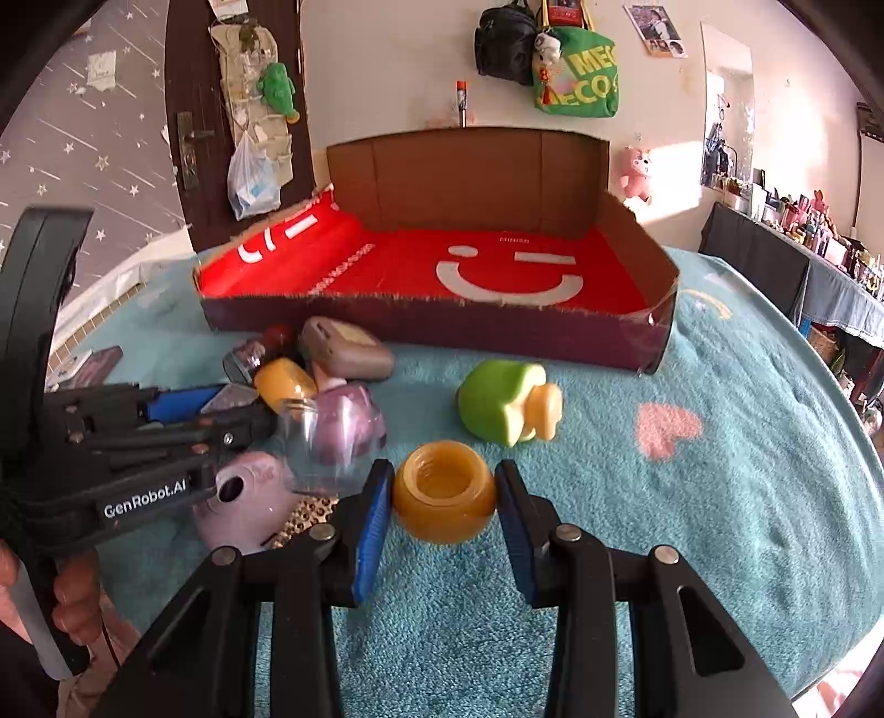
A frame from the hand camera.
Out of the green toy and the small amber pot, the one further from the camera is the green toy.
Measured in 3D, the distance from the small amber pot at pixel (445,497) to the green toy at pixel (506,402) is 0.052 m.
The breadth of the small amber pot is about 0.033 m.
